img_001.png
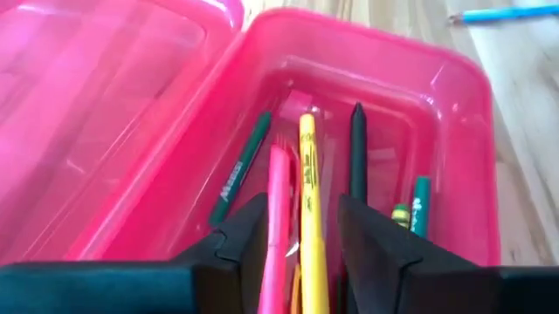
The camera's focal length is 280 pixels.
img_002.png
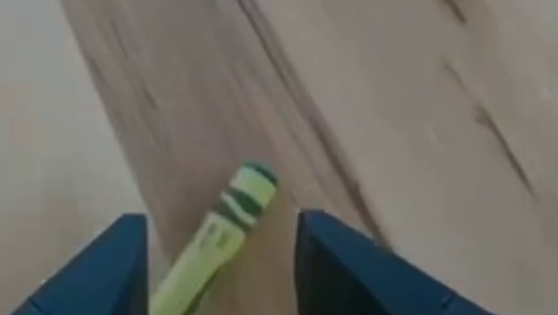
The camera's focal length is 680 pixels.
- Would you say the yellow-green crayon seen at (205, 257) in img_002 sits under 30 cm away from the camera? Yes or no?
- Yes
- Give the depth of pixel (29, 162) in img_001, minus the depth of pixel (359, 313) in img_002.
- 6.8 cm
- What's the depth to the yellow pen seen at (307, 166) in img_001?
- Roughly 14.9 cm
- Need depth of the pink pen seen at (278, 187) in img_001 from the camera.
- Roughly 14.2 cm
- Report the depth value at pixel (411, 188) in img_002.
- Roughly 14.8 cm
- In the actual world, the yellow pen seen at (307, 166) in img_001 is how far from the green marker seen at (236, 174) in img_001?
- Roughly 3.7 cm
